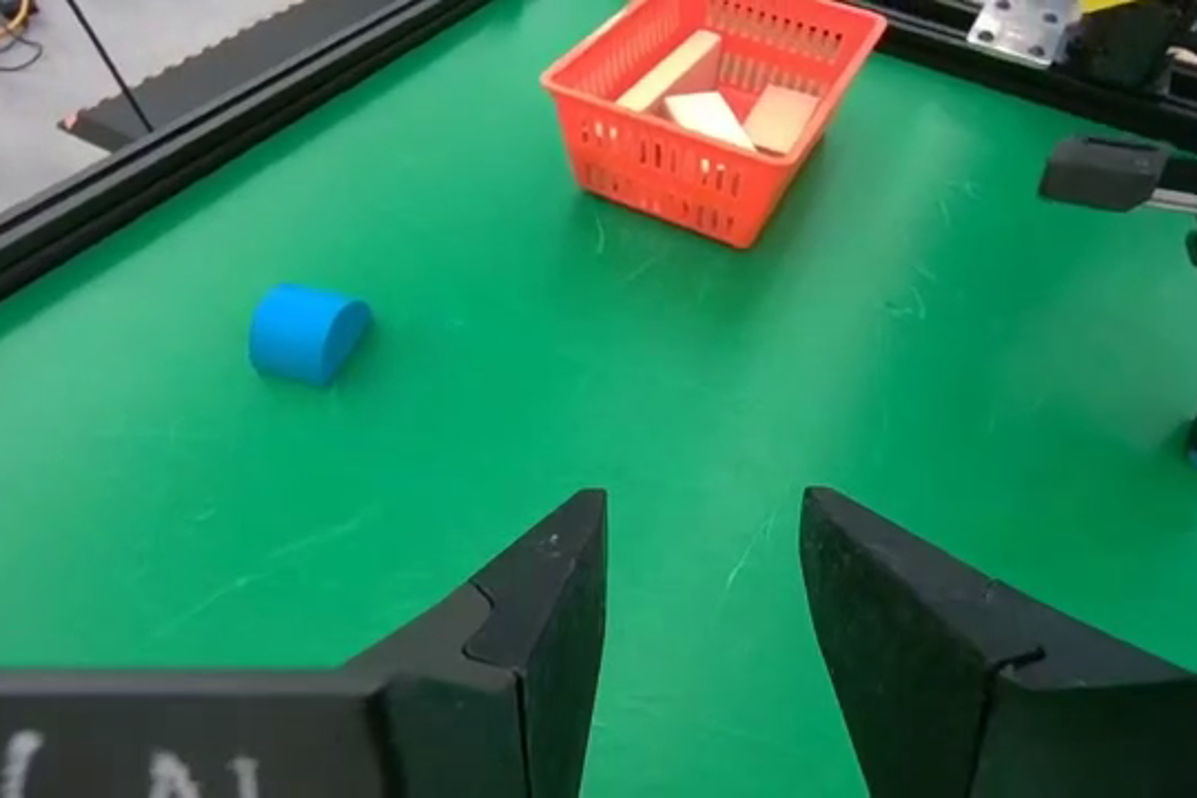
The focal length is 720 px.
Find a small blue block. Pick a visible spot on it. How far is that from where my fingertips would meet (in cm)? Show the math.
Where the fingertips would meet: pixel (699, 529), depth ≈ 11.0 cm
Small blue block: pixel (309, 322), depth ≈ 25.6 cm
Forward = object depth - fingertip depth = 25.6 - 11.0 = 14.6 cm
Right of the fingertips ≈ -12.6 cm
Down from the fingertips ≈ -4.8 cm
Distance = sqrt(forward^2 + right^2 + down^2) = sqrt(14.6^2 + (-12.6)^2 + (-4.8)^2) = 19.9 cm
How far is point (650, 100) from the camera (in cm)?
33.6
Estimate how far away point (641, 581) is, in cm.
22.7
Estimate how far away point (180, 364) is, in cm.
26.4
